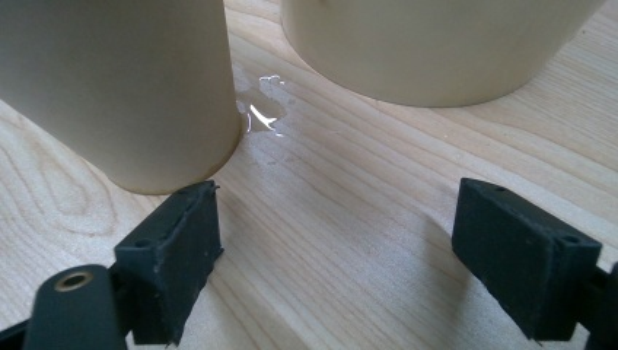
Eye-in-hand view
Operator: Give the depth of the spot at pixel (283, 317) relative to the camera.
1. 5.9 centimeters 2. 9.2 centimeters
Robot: 2
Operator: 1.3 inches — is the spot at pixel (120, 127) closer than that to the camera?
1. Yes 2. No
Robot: 2
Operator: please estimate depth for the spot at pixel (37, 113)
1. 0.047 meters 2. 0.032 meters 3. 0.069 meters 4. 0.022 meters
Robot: 3
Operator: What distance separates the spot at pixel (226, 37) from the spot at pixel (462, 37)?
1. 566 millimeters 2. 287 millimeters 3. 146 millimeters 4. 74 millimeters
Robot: 4
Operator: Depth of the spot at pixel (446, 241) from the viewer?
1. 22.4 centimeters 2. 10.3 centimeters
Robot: 2
